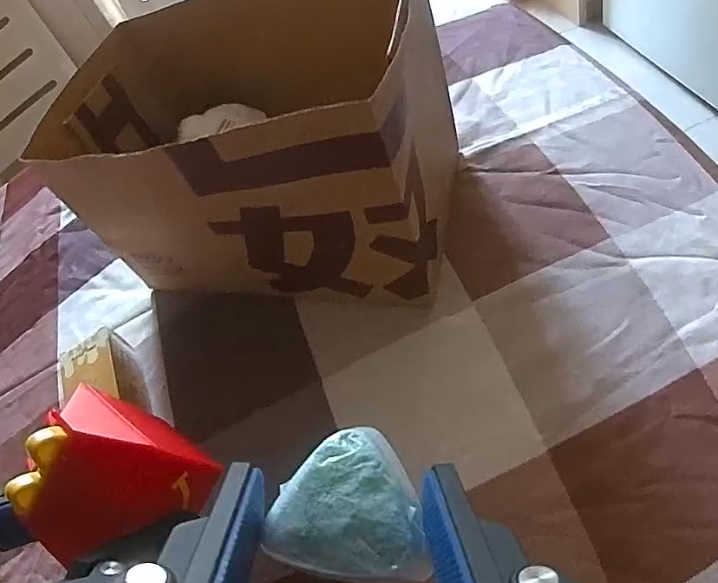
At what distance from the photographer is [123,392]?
31.9 cm

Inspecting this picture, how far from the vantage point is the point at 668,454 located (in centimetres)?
24.8

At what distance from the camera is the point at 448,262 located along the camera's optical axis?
13.71 inches

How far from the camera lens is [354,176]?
236mm

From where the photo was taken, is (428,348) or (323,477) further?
(428,348)

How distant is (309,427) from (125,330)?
18.3 cm

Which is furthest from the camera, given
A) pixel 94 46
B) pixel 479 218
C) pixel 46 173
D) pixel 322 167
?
pixel 94 46

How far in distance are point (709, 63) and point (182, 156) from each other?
1.556m

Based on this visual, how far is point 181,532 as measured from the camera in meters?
0.090

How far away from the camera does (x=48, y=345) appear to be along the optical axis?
1.356ft

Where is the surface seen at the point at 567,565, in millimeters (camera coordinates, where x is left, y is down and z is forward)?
(-110, 139, 234)

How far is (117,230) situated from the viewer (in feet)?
1.071

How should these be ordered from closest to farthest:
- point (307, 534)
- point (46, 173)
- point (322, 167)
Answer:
1. point (307, 534)
2. point (322, 167)
3. point (46, 173)

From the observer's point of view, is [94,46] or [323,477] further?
[94,46]

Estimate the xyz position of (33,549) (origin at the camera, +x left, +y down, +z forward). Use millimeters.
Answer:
(247, 191, 314)

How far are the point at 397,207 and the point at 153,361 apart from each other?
0.226 meters

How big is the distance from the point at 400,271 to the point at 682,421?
7.30 inches

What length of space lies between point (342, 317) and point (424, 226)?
3.51 inches

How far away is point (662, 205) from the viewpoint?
327 mm

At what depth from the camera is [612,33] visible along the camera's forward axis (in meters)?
1.546

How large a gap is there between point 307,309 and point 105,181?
0.518 feet

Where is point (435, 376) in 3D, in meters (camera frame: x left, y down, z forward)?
(-0.045, 0.050, 0.310)

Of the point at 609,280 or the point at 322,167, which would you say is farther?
the point at 609,280
